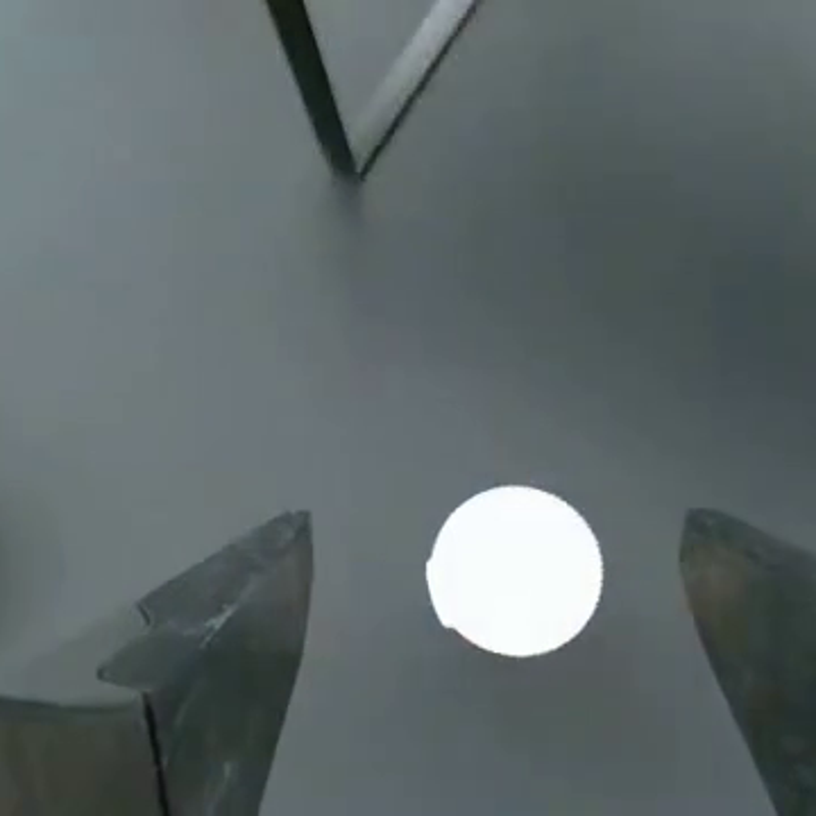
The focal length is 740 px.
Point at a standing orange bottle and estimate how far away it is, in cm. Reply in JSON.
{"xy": [515, 574], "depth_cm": 11.5}
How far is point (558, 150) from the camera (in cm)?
20.7
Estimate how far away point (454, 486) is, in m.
0.182
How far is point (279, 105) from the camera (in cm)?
22.2
